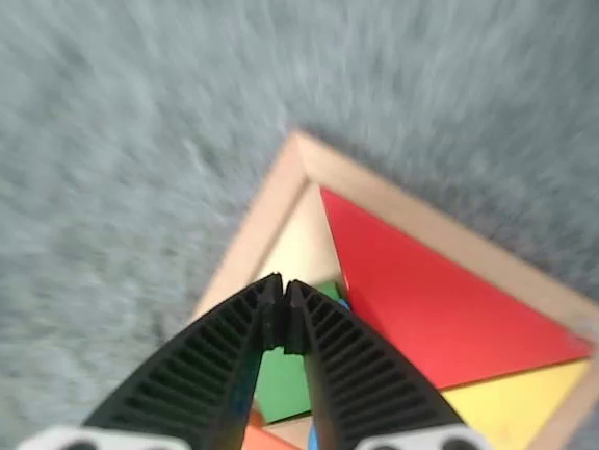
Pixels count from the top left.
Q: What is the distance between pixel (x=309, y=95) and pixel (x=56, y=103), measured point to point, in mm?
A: 77 mm
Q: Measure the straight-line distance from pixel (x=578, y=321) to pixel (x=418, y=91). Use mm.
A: 83 mm
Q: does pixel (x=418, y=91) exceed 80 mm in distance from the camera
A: yes
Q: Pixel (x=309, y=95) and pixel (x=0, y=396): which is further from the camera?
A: pixel (x=0, y=396)
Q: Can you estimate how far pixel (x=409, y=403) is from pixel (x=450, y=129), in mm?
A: 84 mm
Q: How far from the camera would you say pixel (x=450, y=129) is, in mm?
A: 137 mm
